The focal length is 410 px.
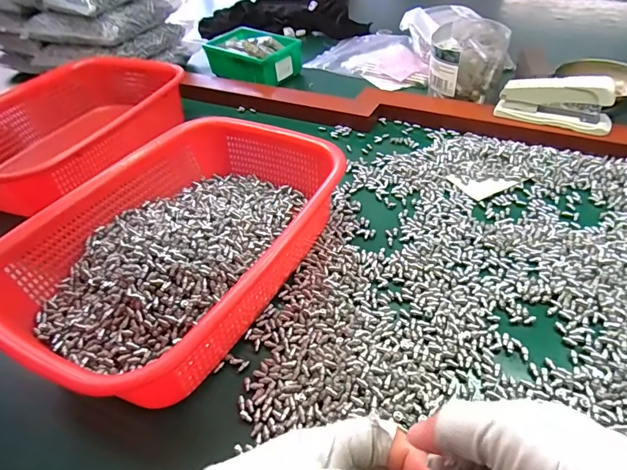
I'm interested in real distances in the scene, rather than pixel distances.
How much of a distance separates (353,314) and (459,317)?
8.3 cm

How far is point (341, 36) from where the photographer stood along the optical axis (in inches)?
32.06

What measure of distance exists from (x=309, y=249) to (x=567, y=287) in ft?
0.74

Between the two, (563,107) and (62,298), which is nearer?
(62,298)

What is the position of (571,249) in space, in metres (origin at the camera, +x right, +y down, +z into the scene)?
(0.232, 0.013, 0.353)

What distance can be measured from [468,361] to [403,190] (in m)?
0.21

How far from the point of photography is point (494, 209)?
1.335 feet

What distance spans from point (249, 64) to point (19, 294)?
1.532 feet

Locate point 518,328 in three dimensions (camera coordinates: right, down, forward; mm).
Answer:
(161, 74, 312)

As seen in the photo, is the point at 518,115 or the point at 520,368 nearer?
the point at 520,368

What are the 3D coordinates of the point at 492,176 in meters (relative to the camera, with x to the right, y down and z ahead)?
(0.198, -0.064, 0.440)

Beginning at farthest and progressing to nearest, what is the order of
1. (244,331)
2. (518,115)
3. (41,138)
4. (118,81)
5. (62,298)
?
(118,81) > (41,138) > (518,115) > (62,298) > (244,331)

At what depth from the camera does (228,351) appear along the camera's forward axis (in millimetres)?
317

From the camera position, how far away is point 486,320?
31.4 cm

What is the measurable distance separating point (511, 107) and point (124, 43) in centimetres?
58.4

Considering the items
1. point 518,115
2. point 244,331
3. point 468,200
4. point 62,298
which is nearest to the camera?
point 244,331

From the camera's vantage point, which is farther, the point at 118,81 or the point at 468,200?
the point at 118,81

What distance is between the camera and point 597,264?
335 millimetres

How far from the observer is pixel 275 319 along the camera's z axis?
338 mm

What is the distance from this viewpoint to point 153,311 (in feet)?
1.06

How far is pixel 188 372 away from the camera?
0.910 feet

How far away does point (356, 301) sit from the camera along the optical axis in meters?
0.34

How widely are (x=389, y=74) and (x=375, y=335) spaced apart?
47.3 centimetres
